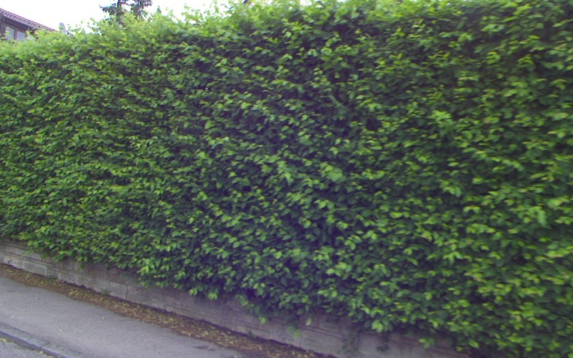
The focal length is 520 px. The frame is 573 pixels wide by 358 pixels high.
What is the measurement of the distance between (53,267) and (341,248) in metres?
4.59

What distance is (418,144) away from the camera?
14.4 feet

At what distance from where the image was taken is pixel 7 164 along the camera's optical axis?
675 cm

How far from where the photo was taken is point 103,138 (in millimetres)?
6014

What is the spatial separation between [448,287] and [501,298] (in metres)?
0.40

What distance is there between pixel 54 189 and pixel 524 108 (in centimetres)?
529

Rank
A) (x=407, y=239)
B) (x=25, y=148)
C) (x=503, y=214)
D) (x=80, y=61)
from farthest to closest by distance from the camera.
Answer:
(x=25, y=148), (x=80, y=61), (x=407, y=239), (x=503, y=214)

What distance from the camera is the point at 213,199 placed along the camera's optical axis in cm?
540

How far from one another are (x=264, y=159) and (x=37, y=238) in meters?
3.60

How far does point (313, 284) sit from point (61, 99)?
13.2ft

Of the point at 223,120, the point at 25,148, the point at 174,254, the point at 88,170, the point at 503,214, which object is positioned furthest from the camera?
the point at 25,148

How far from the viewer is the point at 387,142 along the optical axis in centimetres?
456

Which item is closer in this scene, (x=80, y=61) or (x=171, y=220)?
(x=171, y=220)

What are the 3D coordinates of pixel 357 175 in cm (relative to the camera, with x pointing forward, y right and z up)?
(472, 62, 3)

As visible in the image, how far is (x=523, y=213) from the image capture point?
158 inches

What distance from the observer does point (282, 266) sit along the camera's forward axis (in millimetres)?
4870

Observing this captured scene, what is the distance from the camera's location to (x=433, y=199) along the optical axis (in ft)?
14.7

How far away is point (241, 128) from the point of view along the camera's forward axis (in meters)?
5.21

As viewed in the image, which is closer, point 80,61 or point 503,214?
point 503,214

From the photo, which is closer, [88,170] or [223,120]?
[223,120]

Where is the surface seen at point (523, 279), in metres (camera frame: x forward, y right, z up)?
(4.12, 1.82, -0.75)

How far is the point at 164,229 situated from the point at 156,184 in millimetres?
484

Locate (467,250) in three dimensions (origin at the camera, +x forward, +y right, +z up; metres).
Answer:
(4.23, 1.43, -0.55)
